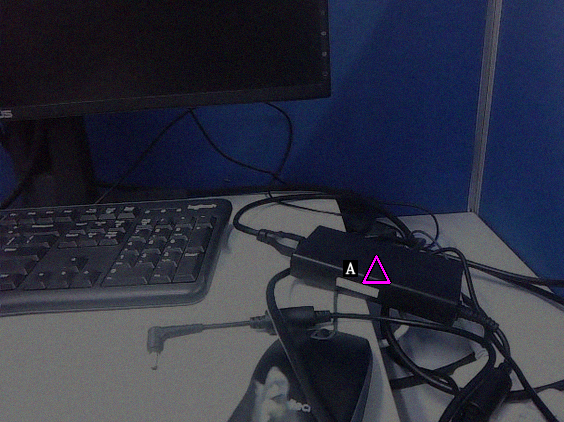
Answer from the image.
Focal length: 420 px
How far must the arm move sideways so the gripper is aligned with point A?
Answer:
right: 6.1 centimeters
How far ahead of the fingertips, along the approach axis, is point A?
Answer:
19.7 centimeters
